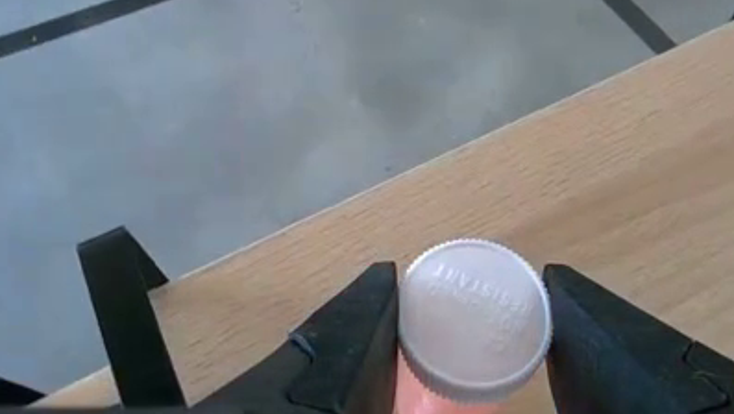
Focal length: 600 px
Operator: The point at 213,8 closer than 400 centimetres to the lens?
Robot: yes
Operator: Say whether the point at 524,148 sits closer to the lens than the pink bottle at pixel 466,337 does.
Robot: no
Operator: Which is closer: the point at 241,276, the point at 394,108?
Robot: the point at 241,276
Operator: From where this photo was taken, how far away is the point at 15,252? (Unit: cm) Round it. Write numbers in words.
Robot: one hundred thirty centimetres
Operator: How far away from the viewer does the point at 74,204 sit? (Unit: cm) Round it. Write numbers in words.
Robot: one hundred thirty-four centimetres
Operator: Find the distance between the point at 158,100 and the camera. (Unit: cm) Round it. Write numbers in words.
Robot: one hundred forty-six centimetres
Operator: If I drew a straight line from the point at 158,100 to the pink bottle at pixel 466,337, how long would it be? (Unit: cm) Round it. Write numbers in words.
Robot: one hundred forty-eight centimetres
